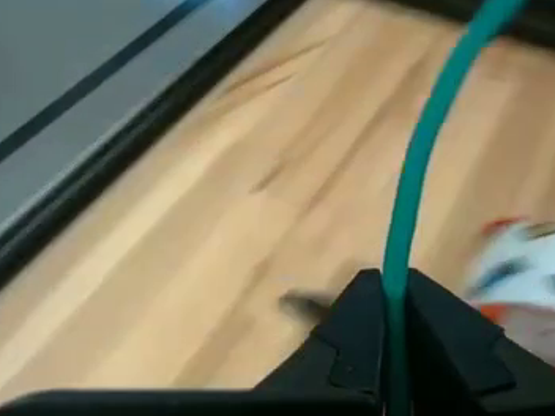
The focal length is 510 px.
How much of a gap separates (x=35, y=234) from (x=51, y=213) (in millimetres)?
17

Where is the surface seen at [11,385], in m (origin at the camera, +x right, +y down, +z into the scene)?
(-0.156, 0.105, 0.319)

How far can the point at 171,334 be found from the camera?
326mm

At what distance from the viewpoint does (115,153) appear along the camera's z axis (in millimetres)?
406

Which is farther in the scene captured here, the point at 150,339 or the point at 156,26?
the point at 156,26

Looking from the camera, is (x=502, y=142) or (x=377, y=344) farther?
(x=502, y=142)

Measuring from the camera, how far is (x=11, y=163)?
157.3 centimetres

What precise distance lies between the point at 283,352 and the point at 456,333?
0.818 feet

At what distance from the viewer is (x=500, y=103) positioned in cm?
41.8

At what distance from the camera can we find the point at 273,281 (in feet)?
1.116

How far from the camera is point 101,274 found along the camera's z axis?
0.358m

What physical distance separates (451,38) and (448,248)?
0.240 meters

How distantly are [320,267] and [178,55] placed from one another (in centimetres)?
163.5

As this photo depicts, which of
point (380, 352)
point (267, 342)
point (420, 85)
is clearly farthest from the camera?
point (420, 85)

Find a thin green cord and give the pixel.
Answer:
(432,128)

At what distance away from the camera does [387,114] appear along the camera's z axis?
1.389 ft

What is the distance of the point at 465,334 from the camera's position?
2.78 inches

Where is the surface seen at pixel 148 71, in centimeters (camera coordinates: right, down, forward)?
(-42.9, -46.2, 178.7)
